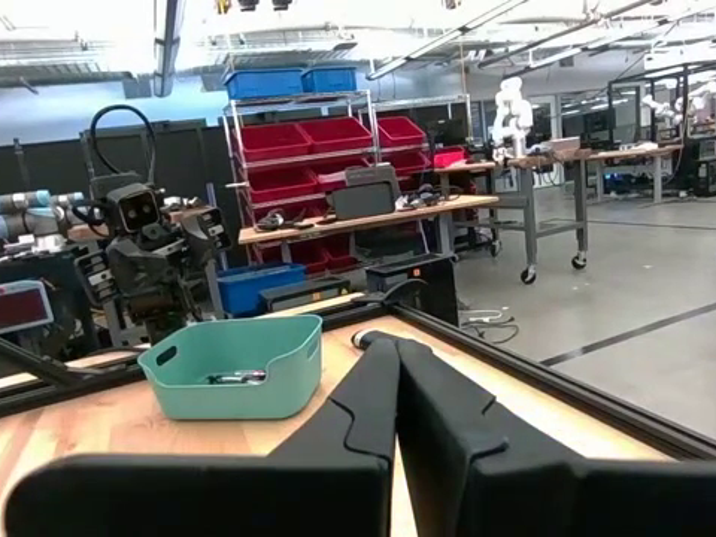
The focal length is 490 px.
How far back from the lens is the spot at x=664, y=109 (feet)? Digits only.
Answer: 17.1
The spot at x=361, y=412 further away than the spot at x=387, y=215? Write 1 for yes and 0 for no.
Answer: 0
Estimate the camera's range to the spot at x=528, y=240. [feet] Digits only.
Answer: 12.4
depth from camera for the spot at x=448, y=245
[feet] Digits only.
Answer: 12.0
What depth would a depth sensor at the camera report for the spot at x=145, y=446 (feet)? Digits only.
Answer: 1.7
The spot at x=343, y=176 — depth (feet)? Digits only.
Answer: 12.1
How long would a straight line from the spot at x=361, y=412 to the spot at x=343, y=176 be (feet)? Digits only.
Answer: 12.1
